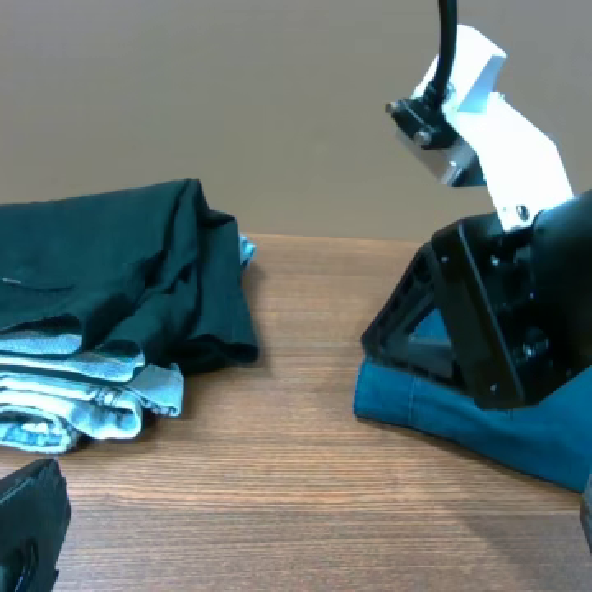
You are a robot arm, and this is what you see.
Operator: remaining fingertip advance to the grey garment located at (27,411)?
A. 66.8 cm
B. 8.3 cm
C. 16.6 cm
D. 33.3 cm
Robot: C.
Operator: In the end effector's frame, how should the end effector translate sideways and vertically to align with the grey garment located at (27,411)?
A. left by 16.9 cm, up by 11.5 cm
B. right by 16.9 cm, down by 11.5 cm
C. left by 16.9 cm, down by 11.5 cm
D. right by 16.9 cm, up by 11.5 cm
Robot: C.
